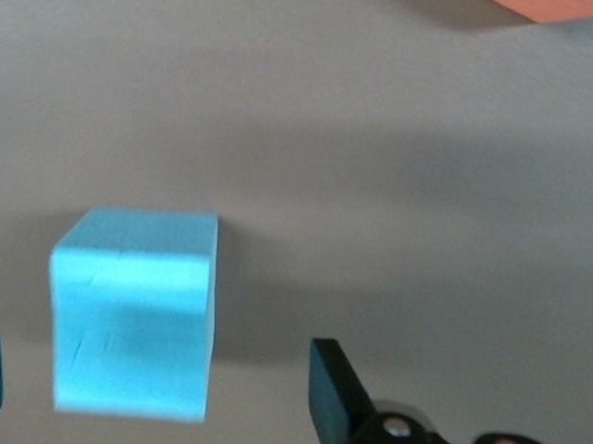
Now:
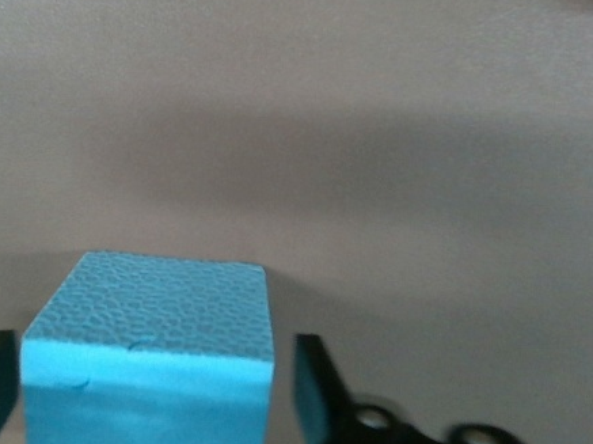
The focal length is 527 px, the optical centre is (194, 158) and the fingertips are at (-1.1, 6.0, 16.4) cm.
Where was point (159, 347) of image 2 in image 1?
[139, 251]
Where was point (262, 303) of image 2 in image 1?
[211, 233]
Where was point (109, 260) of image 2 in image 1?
[109, 210]
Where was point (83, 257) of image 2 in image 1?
[90, 210]
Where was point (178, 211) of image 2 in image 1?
[156, 176]
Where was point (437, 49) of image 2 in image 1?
[336, 63]
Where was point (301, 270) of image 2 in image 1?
[246, 219]
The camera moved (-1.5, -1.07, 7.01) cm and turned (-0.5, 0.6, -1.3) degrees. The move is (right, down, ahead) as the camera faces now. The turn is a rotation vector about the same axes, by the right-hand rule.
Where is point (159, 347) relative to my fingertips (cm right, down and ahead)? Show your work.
Match in image 1: (139, 251)
Lens distortion: small
Without the rotation = (139, 251) rotated by (0.5, -0.6, 1.3) degrees = (131, 245)
Disparity in y = 245 - 347 = -102 px
Pixels from centre = 245 - 158 = 87 px
Depth = (focal length * move down - pixels from centre * move ahead) / disparity = (527 * (-1.07) - 87 * 7.01) / (-102) = (-563.89 - 609.87) / (-102) = -1173.76 / (-102) = 11.5 cm
Right of the camera = (x - centre x) * depth / focal length = (159 - 194) * 11.5 / 527 = -0.8 cm
Down from the camera = (y - centre y) * depth / focal length = (347 - 158) * 11.5 / 527 = 4.1 cm
From the fingertips = (right, down, depth) - fingertips = (-0.8, 4.1, 11.5) - (-1.1, 6.0, 16.4) = (0.3, -1.9, -4.9) cm
Would the fingertips close on that exact spot? no
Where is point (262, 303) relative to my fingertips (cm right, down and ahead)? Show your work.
Match in image 1: (211, 233)
Lens distortion: small
Without the rotation = (211, 233) rotated by (0.5, -0.6, 1.3) degrees = (204, 229)
Disparity in y = 229 - 303 = -74 px
Pixels from centre = 229 - 158 = 71 px
Depth = (focal length * move down - pixels from centre * move ahead) / disparity = (527 * (-1.07) - 71 * 7.01) / (-74) = (-563.89 - 497.71) / (-74) = -1061.6 / (-74) = 14.3 cm
Right of the camera = (x - centre x) * depth / focal length = (262 - 194) * 14.3 / 527 = 1.8 cm
Down from the camera = (y - centre y) * depth / focal length = (303 - 158) * 14.3 / 527 = 3.9 cm
From the fingertips = (right, down, depth) - fingertips = (1.8, 3.9, 14.3) - (-1.1, 6.0, 16.4) = (2.9, -2.1, -2.1) cm
Would the fingertips close on that exact spot? no
